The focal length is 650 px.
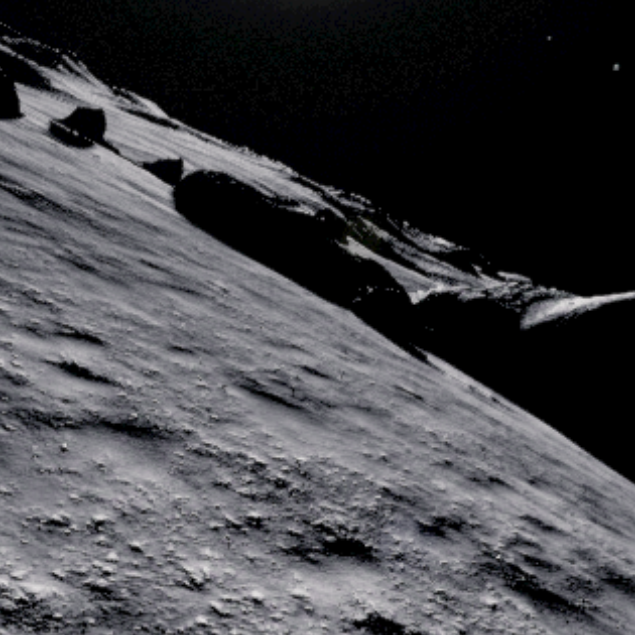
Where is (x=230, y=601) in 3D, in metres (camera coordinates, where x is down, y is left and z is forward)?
(1.92, 0.57, 4.26)

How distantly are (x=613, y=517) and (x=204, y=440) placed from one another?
771cm

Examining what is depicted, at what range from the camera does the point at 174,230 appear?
17.0 meters

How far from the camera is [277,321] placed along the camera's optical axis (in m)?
12.5

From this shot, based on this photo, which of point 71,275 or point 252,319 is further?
point 252,319

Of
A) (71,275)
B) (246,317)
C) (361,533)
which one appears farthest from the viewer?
(246,317)

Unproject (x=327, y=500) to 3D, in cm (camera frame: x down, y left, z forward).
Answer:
(183, -12, 621)

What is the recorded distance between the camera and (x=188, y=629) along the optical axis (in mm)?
3859

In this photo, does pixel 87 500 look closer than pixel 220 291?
Yes

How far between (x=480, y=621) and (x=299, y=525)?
177 centimetres

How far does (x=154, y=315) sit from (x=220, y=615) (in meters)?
6.15

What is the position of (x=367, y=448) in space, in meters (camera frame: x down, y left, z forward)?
(1.68, -0.66, 7.98)

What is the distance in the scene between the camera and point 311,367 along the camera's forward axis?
1036 cm

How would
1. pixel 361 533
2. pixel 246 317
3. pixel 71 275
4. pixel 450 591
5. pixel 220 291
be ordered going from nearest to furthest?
pixel 450 591 < pixel 361 533 < pixel 71 275 < pixel 246 317 < pixel 220 291

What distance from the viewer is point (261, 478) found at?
20.0 feet

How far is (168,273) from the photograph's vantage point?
1239 centimetres

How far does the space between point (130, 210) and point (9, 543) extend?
1377cm

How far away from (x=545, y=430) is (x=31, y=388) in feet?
43.2

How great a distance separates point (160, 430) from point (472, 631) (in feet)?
11.1

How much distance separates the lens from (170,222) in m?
17.9

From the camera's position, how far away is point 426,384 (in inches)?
519

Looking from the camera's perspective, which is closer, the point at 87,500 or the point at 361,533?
the point at 87,500

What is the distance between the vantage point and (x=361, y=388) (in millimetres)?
10483
